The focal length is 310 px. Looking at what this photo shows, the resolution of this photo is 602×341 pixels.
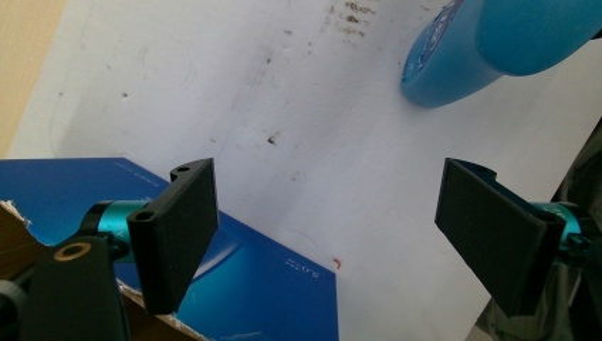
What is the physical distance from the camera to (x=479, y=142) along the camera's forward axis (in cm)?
28.4

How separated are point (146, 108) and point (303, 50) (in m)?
0.164

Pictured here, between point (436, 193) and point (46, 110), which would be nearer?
point (436, 193)

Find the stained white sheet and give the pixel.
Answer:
(284,107)

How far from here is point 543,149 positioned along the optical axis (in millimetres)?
281

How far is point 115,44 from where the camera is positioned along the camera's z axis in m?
0.303

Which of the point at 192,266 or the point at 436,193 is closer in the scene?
the point at 192,266

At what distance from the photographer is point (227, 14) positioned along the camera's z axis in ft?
0.958

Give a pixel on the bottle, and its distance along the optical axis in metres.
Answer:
[482, 43], 0.144 metres

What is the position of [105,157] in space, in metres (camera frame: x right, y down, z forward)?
(-0.199, -0.014, 0.312)

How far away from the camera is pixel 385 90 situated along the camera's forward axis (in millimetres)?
286

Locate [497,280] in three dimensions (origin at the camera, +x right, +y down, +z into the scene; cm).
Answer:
(5.1, 2.9, 8.0)

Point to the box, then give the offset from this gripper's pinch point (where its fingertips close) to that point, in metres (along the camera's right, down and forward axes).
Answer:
(234, 283), offset (-0.053, 0.066, 0.086)

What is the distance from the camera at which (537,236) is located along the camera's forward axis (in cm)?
6.7

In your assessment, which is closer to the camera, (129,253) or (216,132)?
(129,253)

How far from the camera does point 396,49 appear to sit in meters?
0.283

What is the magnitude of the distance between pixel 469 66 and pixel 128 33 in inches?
11.97

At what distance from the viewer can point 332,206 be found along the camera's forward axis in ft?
0.978

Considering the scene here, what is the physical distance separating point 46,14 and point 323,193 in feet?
1.105

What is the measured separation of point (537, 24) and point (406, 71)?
147mm
